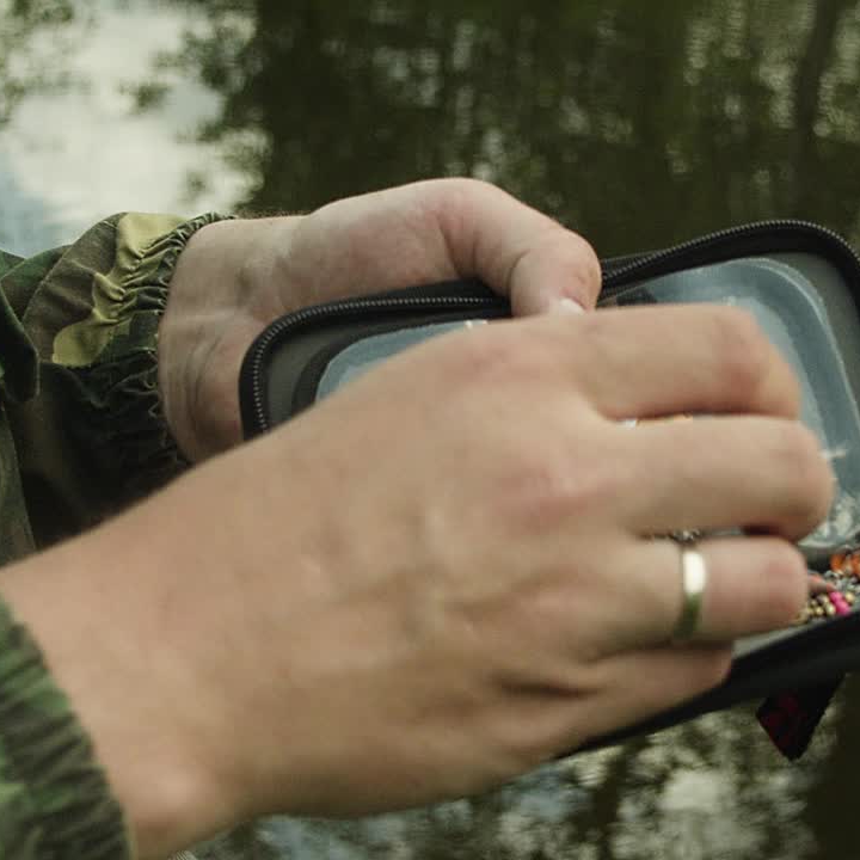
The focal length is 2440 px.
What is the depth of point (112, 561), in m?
0.474
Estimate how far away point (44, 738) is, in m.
0.459
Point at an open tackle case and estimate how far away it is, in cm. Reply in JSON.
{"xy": [846, 410], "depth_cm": 60.8}
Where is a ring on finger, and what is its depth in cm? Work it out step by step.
Position in the image: (689, 591)
Endpoints: (683, 642), (694, 540)
Size in the image = √((694 − 683)² + (642 − 540)²) = 103 px
True size ≈ 2.0 cm
Distance from the camera = focal length × true size ÷ size in the image = 2440 × 2.0 ÷ 103 = 47.4 cm
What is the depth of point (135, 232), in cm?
75.6
